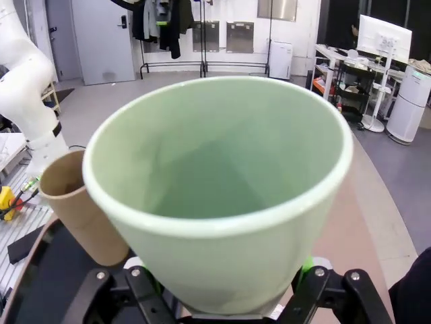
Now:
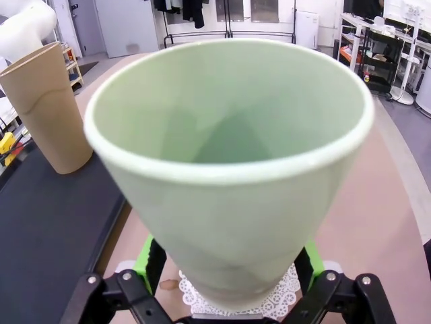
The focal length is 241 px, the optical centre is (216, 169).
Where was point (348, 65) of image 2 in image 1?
[322, 96]
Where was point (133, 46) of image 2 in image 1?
[110, 75]
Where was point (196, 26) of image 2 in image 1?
[173, 56]
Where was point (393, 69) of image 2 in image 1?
[365, 99]
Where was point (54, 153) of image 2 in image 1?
[101, 252]
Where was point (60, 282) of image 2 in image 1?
out of view
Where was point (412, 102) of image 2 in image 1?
[383, 129]
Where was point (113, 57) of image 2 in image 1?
[89, 85]
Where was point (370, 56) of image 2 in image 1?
[343, 88]
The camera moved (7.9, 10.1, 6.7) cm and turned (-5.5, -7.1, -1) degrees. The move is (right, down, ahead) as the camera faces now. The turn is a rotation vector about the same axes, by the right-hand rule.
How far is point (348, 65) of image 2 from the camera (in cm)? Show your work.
In image 1: (322, 96)
Lens distortion: too large to triangulate
Depth ≈ 249.7 cm
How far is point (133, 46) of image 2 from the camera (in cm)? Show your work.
In image 1: (110, 75)
Lens distortion: too large to triangulate
Depth ≈ 355.2 cm
